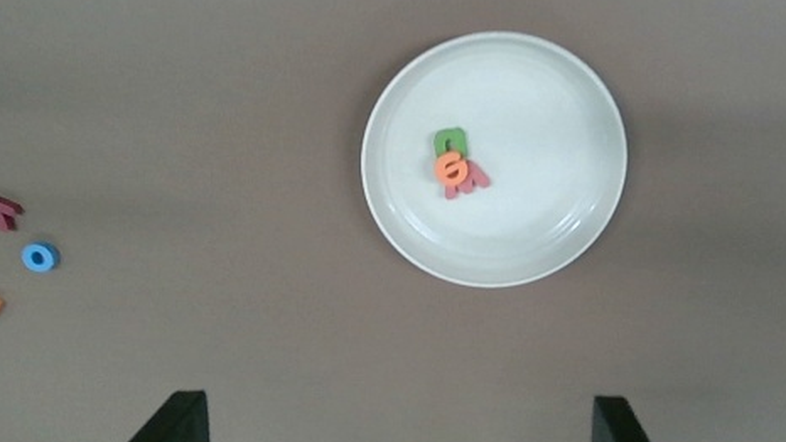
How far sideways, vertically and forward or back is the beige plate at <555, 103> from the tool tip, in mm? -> right: 94 mm, up: 73 mm and forward: 339 mm
